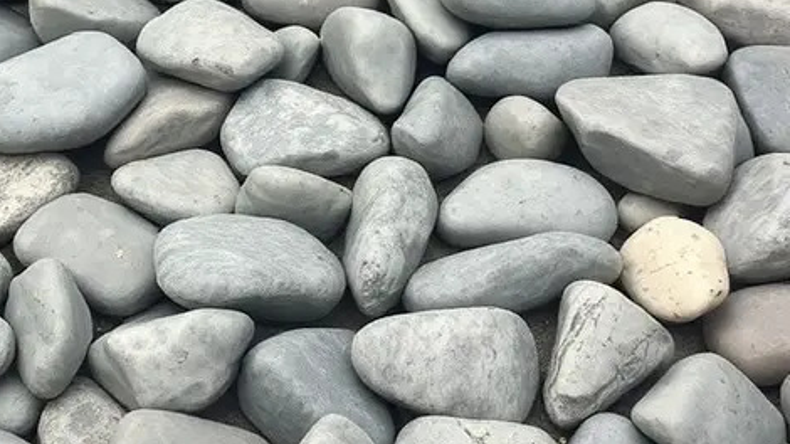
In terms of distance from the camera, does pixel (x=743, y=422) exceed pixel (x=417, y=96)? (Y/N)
N

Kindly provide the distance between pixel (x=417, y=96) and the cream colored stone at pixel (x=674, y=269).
Straight line: 20.5 cm.

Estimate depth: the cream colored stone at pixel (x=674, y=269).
96.1 cm from the camera.

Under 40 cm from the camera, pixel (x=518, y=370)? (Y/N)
N

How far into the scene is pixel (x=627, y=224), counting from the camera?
Pixel (x=627, y=224) sits about 102.3 cm away.

